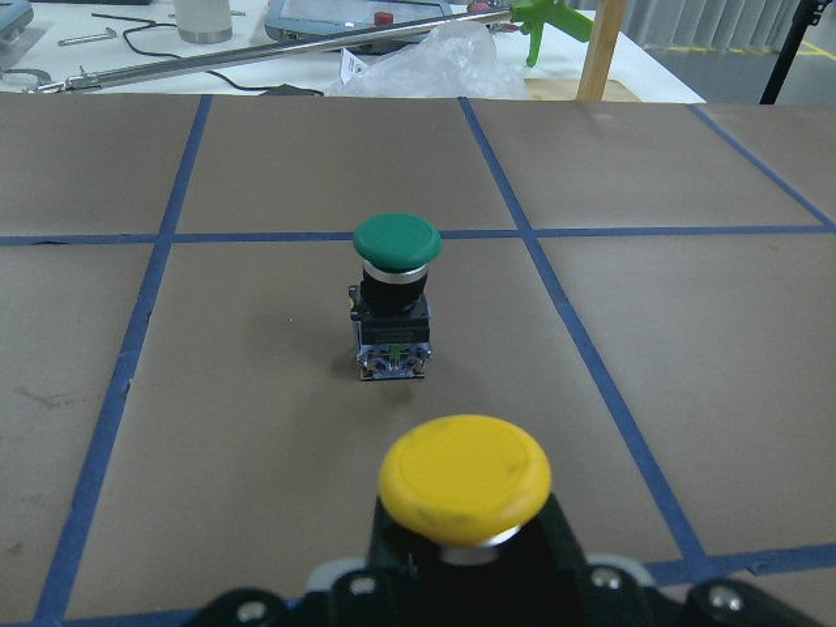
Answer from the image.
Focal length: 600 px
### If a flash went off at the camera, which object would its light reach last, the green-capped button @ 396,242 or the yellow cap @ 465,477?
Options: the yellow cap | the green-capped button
the green-capped button

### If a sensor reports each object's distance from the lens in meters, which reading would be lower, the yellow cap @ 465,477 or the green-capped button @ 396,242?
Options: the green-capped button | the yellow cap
the yellow cap

